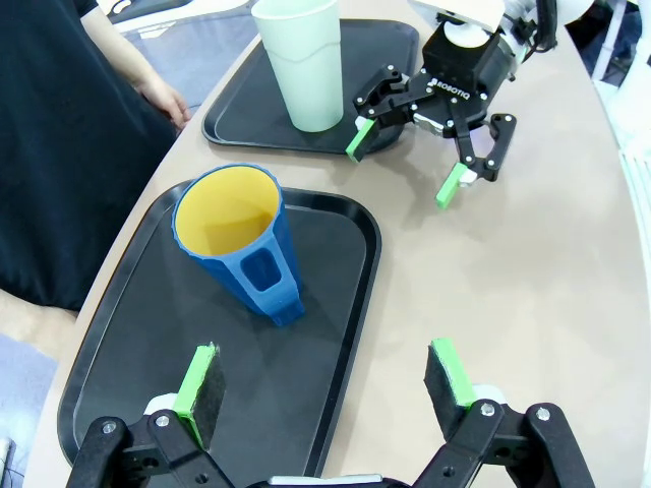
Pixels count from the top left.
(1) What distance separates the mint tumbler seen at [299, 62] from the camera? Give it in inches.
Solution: 13.3in.
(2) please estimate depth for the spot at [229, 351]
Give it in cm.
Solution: 30.7cm.
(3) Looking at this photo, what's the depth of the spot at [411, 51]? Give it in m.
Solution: 0.497m.
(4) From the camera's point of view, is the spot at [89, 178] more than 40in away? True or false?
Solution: False.
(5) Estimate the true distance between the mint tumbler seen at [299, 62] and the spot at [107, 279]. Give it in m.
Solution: 0.314m.
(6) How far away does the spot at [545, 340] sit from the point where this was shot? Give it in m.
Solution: 0.274m.
